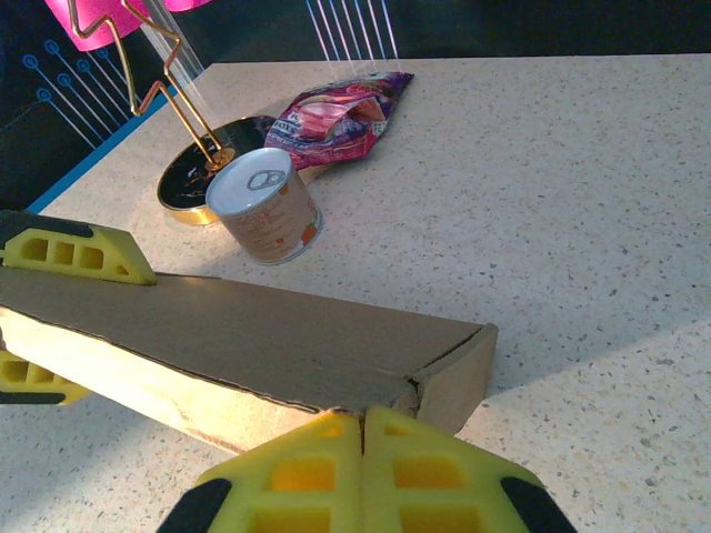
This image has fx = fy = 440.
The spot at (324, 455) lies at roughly 7cm from the camera.
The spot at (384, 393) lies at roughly 11cm from the camera.
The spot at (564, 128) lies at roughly 35cm from the camera.
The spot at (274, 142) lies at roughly 41cm from the camera.
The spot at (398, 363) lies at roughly 14cm from the camera.
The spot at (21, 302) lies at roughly 16cm from the camera.
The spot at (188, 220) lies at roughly 44cm from the camera.
